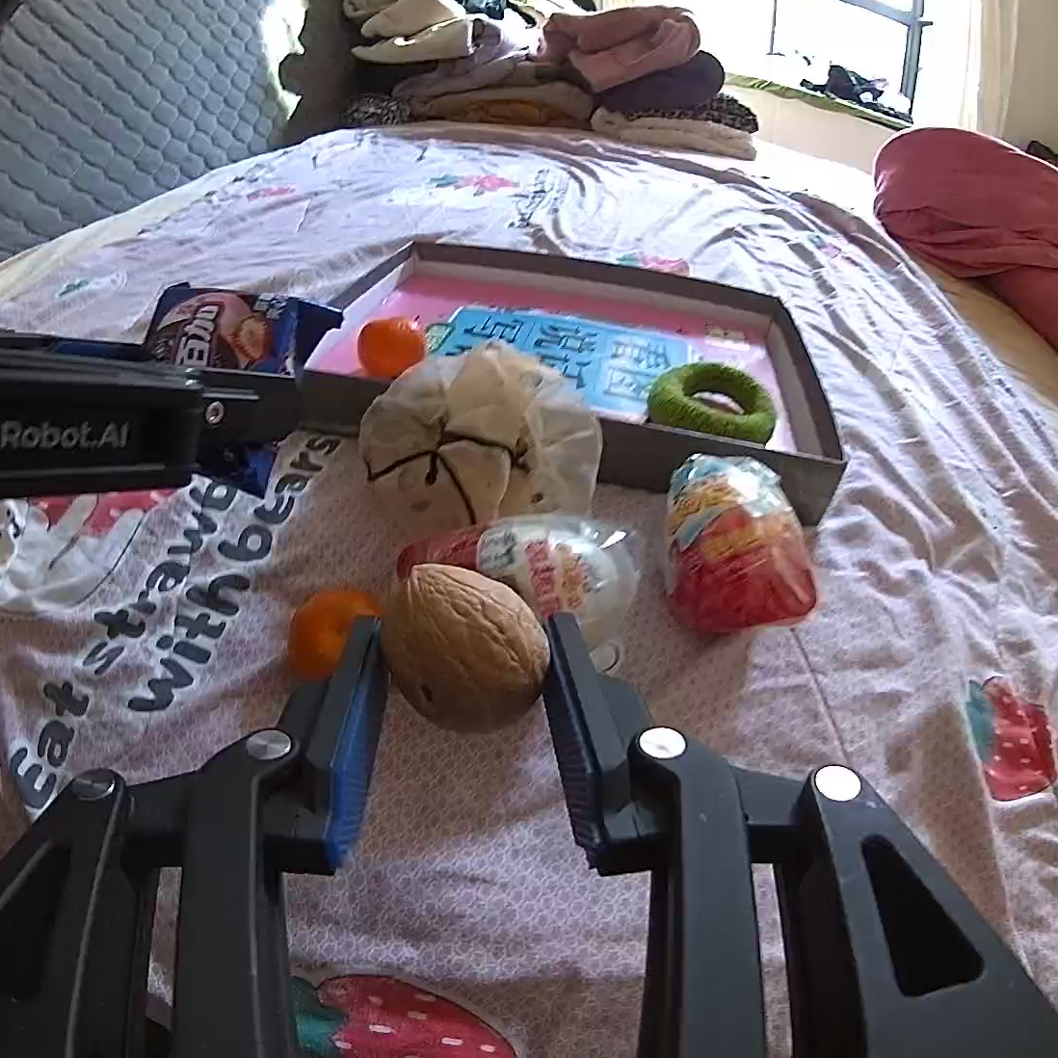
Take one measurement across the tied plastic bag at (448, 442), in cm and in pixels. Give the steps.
True span ≈ 9.8 cm
Opposite edges: (360, 457), (596, 417)
Span in the image = √((596 - 360)² + (457 - 417)²) = 239 px
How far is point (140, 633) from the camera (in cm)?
20.1
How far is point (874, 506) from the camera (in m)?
0.257
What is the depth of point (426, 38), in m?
1.087
